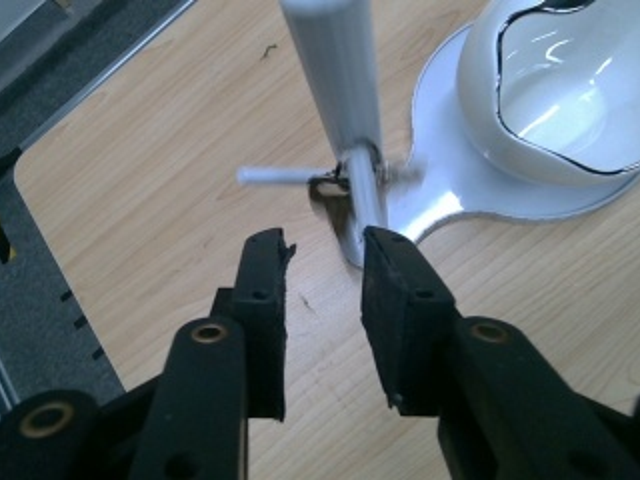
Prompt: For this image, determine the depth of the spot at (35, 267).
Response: Approximately 1.127 m.

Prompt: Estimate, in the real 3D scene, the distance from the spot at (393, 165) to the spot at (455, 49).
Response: Approximately 0.102 m.

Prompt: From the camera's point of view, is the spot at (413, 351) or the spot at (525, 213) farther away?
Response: The spot at (525, 213).

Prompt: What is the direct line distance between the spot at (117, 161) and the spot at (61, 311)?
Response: Approximately 0.885 m.

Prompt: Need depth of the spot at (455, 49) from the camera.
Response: Approximately 0.349 m.

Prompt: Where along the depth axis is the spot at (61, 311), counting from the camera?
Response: Approximately 1.086 m.

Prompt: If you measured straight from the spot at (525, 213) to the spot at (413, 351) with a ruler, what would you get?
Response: Approximately 0.270 m.

